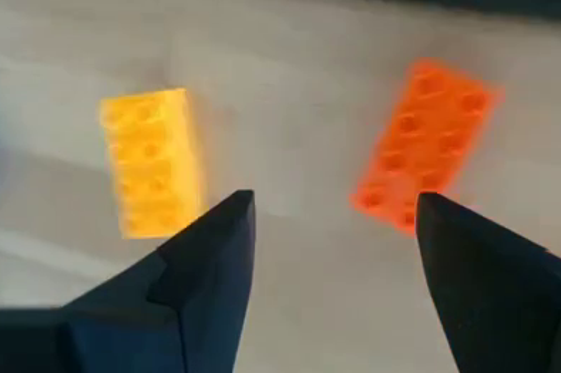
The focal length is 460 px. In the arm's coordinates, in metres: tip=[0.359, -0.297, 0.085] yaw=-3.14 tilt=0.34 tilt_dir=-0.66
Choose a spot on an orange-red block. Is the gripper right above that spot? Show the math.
Orange-red block: pixel (425, 143)
Spot straight below the gripper: (375, 151)
Gap right in the picture ≈ 0.019 m
Gap up in the picture ≈ 0.005 m
Picture right, in the arm's axes = (cos(yaw), sin(yaw)) = (cos(-3.14), sin(-3.14)) = (-1.000, -0.002)
Picture up, in the arm's axes = (-sin(yaw), cos(yaw)) = (0.002, -1.000)
Move = gap right × picture right + gap up × picture up = 0.019 × (-1.000, -0.002) + 0.005 × (0.002, -1.000) = (-0.019, -0.005) m
New position = tip + move = (0.359, -0.297) + (-0.019, -0.005) = (0.340, -0.302) m
Distance to move = √((-0.019)² + (-0.005)²) = 0.01965 m
Lined up (within 0.02 m)? 0.01965 < 0.02, so yes
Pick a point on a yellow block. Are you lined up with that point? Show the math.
Yellow block: pixel (151, 161)
Spot straight below the gripper: (375, 151)
Gap right in the picture ≈ -0.095 m
Gap up in the picture ≈ -0.008 m
Picture right, in the arm's axes = (cos(yaw), sin(yaw)) = (cos(-3.14), sin(-3.14)) = (-1.000, -0.002)
Picture up, in the arm's axes = (-sin(yaw), cos(yaw)) = (0.002, -1.000)
Move = gap right × picture right + gap up × picture up = -0.095 × (-1.000, -0.002) + (-0.008) × (0.002, -1.000) = (0.095, 0.008) m
New position = tip + move = (0.359, -0.297) + (0.095, 0.008) = (0.454, -0.289) m
Distance to move = √(0.095² + 0.008²) = 0.095 m
Lined up (within 0.02 m)? 0.095 ≥ 0.02, so no
